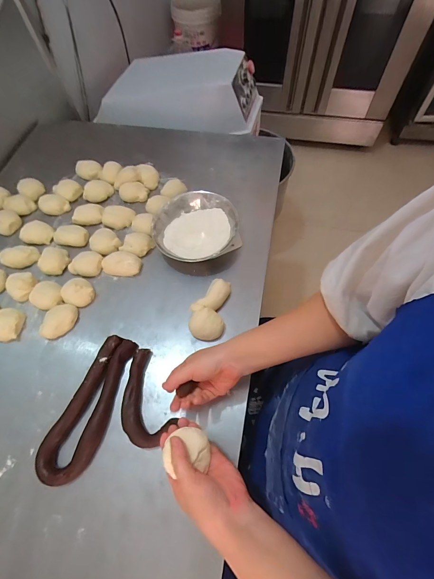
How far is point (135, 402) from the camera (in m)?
0.478
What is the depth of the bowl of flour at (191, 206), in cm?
64.7
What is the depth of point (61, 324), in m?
0.546
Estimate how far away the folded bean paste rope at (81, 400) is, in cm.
50.0
